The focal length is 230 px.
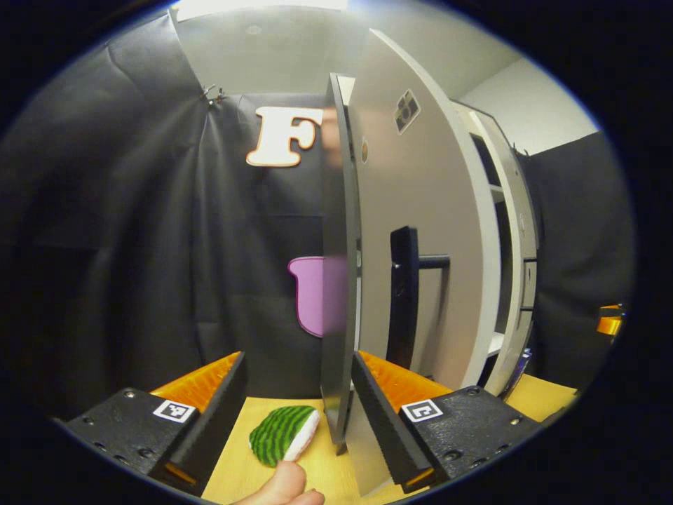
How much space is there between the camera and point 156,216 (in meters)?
0.41

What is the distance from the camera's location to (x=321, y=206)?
2.179 ft

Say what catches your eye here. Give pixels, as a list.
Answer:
- green striped toy (282, 433)

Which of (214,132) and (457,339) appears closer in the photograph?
(457,339)

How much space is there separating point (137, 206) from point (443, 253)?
53.9cm

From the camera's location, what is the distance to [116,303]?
0.26 meters

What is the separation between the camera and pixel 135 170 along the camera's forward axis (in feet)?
0.99

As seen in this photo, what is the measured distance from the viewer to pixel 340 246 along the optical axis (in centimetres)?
37.6

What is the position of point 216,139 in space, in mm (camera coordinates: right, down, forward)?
(-397, -458, 607)

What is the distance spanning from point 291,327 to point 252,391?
0.33 meters

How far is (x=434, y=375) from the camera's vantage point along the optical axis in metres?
0.13

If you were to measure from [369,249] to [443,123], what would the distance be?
23.0 centimetres

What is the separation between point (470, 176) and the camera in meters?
0.11

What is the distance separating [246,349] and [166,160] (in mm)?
681

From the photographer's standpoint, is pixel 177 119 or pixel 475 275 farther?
pixel 177 119

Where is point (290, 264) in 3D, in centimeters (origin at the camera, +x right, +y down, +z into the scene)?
(-13.3, 4.1, 64.1)

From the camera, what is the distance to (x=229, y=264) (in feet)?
1.99

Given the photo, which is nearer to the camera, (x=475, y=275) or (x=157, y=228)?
(x=475, y=275)
